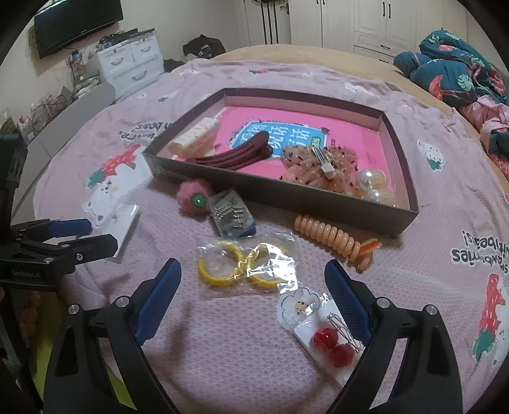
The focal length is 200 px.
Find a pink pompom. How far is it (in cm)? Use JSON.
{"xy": [193, 193], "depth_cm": 18.0}
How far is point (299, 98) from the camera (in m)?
0.297
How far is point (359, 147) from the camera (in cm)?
24.1
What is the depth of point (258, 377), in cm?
9.8
